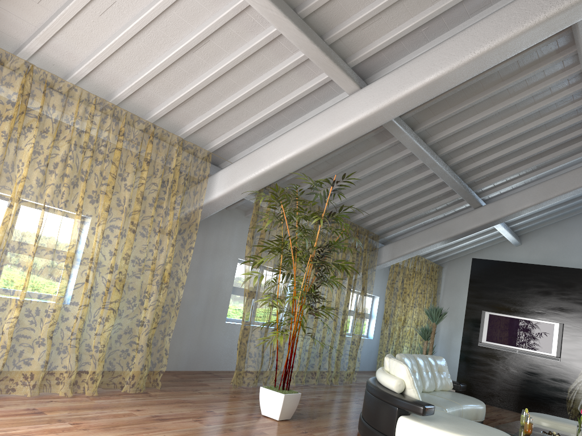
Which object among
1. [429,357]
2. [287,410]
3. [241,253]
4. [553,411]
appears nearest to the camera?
[287,410]

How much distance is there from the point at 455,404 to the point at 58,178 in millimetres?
7791

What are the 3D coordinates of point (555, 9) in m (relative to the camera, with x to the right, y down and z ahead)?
(2.07, -1.63, 3.95)

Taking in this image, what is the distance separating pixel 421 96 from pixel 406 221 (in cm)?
461

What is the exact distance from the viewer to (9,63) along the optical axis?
1020cm

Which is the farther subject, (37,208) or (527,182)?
(37,208)

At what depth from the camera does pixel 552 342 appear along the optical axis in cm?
859

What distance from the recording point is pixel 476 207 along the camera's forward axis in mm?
8312

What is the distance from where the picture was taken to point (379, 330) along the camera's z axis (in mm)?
11189

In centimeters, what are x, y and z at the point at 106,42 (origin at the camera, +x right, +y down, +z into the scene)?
(-149, -142, 406)

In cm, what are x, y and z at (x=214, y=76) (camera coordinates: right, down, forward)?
(-70, -129, 459)

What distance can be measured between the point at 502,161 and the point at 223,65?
15.9ft

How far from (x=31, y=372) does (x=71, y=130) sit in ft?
15.4

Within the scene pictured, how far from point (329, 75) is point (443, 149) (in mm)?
2808

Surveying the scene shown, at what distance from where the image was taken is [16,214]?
986 centimetres

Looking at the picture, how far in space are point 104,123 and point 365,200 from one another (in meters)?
5.75

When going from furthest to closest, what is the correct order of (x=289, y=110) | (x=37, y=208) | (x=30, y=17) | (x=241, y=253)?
1. (x=37, y=208)
2. (x=241, y=253)
3. (x=289, y=110)
4. (x=30, y=17)

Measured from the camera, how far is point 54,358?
8941 millimetres

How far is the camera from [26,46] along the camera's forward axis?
12.8ft

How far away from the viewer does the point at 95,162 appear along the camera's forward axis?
1026cm

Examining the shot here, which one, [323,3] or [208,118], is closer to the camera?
[323,3]

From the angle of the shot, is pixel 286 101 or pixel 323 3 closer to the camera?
pixel 323 3

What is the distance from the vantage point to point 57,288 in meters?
9.38
